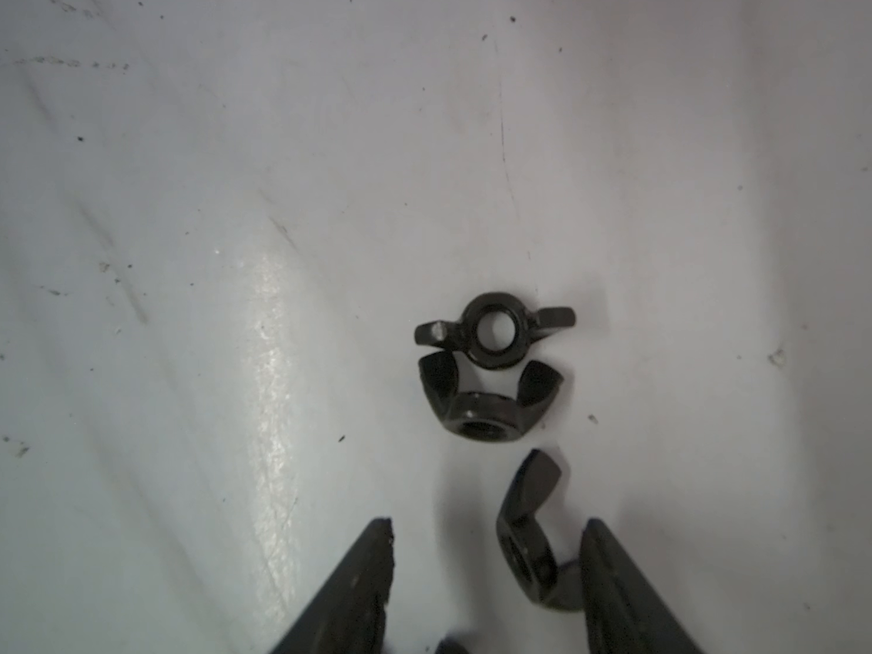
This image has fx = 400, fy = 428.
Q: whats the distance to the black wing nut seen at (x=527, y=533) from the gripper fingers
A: about 0.4 in
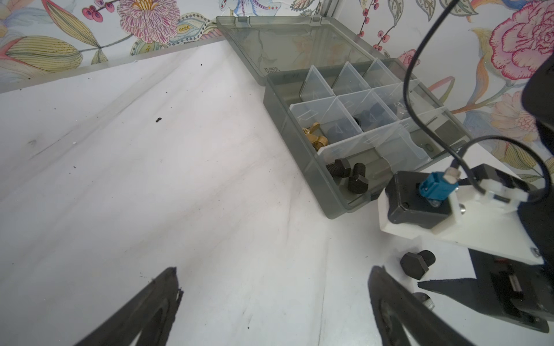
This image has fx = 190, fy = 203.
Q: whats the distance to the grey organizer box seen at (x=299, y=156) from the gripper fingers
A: about 6.7 in
